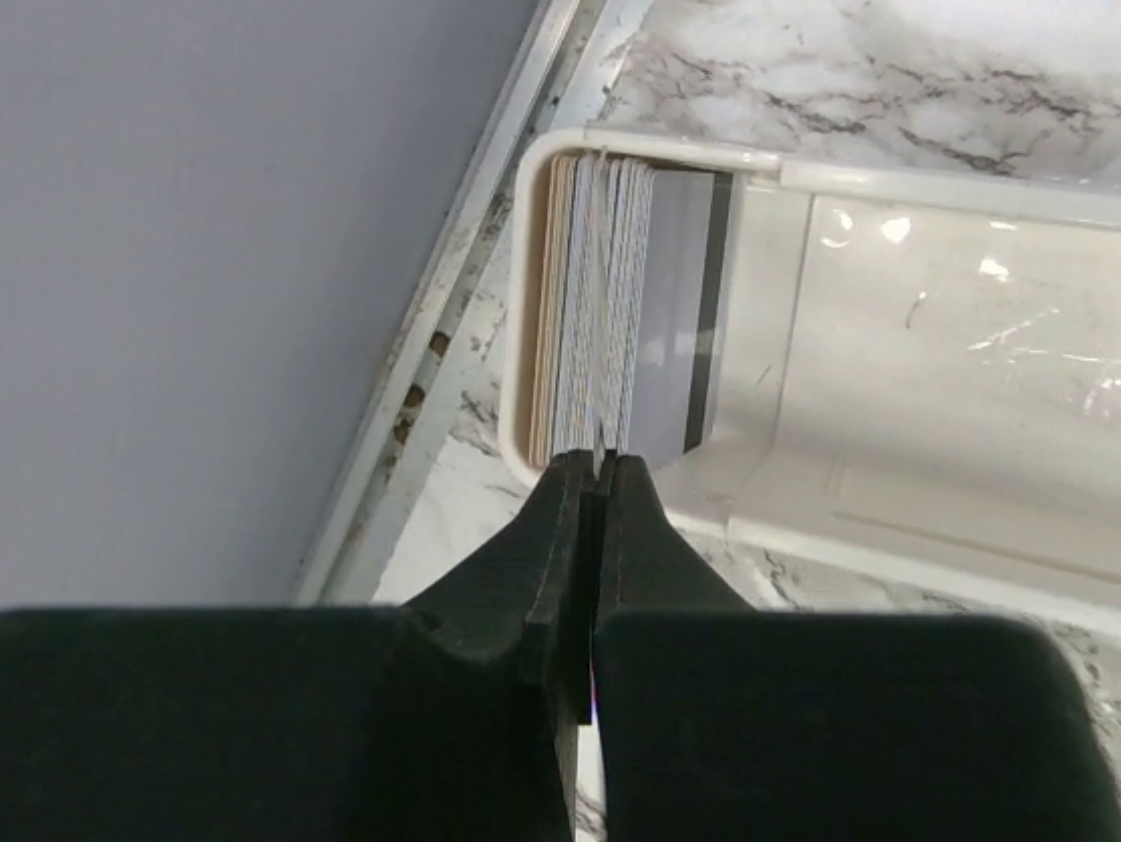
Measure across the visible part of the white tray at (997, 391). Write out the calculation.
Real size ~ 9.8 cm
Opposite edges: (878, 575), (927, 173)
Size in pixels = sqrt((927 - 878)**2 + (575 - 173)**2) = 405 px
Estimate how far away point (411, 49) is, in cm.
25.4
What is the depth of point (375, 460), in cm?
34.6
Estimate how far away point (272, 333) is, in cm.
27.3
